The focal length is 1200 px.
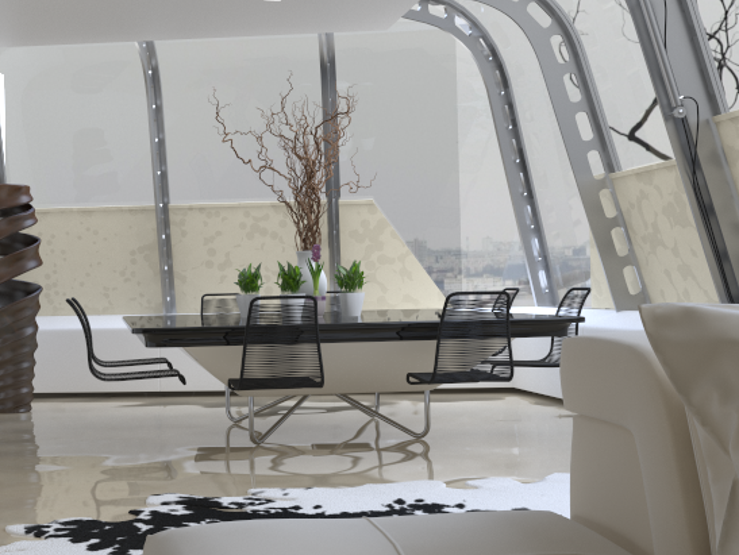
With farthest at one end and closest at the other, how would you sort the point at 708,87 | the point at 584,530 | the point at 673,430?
the point at 708,87 → the point at 584,530 → the point at 673,430

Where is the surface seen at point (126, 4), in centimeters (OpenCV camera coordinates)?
(-165, -186, 801)

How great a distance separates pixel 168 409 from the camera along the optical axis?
371 inches

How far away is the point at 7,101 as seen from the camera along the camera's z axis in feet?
34.6

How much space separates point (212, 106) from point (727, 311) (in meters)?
8.90

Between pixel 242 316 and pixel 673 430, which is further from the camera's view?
pixel 242 316

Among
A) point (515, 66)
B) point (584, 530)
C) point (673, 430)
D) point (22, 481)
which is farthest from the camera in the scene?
point (515, 66)

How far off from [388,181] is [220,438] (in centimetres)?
378

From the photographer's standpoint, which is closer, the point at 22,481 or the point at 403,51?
the point at 22,481

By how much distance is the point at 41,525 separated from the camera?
478 centimetres

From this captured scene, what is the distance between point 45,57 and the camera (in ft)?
33.8

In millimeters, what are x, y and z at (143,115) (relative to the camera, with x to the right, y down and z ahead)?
(-2015, -1450, 10564)

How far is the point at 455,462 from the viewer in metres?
6.48

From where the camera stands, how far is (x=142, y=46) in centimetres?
998

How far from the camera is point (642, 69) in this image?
8.12 metres

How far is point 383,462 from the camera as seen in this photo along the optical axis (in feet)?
21.4

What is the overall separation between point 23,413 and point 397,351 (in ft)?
12.5

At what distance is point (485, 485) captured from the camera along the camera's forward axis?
5686 mm

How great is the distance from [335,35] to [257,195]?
5.28ft

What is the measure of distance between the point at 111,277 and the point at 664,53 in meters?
5.66

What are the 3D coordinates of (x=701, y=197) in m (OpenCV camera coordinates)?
(2.00, -0.48, 7.43)

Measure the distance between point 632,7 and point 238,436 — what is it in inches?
142

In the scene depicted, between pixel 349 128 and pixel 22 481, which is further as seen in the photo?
pixel 349 128
